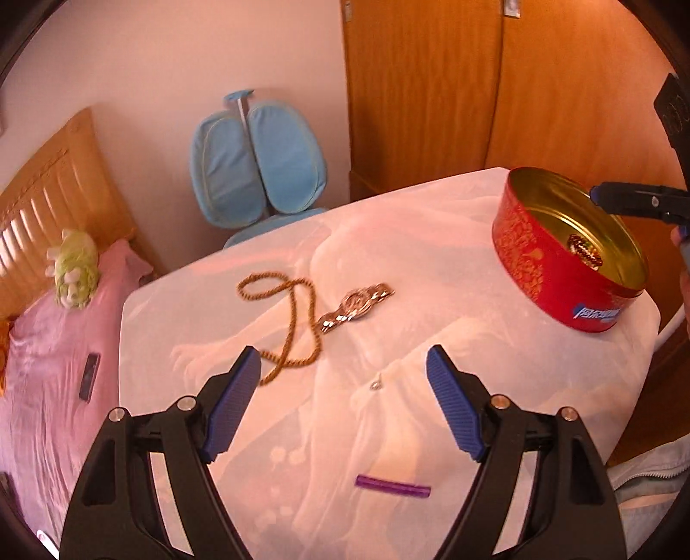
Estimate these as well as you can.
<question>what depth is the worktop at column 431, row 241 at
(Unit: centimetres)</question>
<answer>33.5 centimetres</answer>
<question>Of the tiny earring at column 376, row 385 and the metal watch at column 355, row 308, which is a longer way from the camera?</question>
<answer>The metal watch</answer>
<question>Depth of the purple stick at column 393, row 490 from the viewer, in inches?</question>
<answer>6.1 inches</answer>
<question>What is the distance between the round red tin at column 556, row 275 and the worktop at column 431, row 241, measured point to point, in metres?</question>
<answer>0.170 metres</answer>
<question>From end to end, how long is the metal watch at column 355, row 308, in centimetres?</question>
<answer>8.5 centimetres</answer>
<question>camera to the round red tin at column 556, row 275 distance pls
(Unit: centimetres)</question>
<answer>21.6 centimetres</answer>
